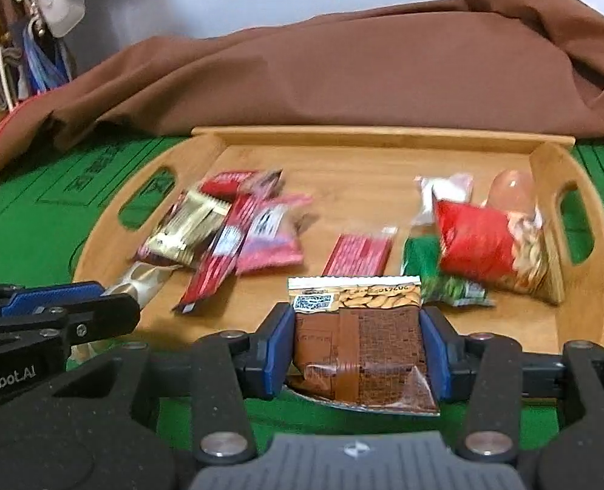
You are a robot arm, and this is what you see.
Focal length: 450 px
Query: how far away is the point at x=335, y=51 from the camera in this shot
Give it in millimetres. A rough figure will do.
Result: 467 millimetres
Query: the point at x=353, y=54 further from lens than the point at x=337, y=238
(Y/N)
Result: Y
Query: What's the z-distance of the point at x=200, y=125 from the camera, in millimetres? A rough figure will do.
Result: 494 millimetres
Query: What is the depth value of the point at x=161, y=335, in millimetres? A rough figure will do.
Result: 262 millimetres
